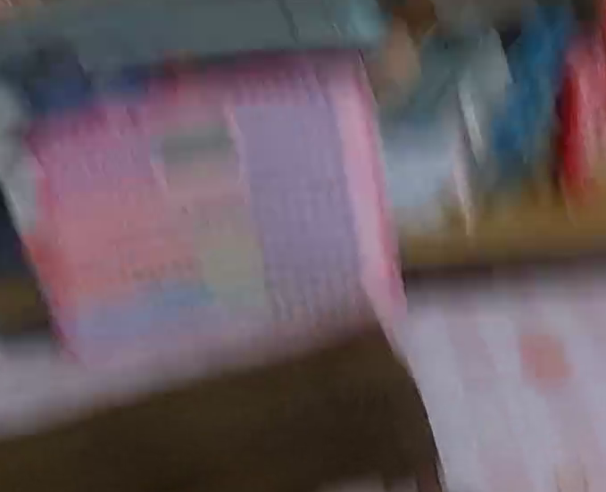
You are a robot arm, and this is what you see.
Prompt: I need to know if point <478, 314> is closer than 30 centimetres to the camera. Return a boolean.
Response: false

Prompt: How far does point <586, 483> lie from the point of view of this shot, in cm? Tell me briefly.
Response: Looks like 34.5 centimetres.

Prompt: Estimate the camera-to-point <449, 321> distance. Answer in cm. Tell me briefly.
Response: I'd estimate 53.8 centimetres.

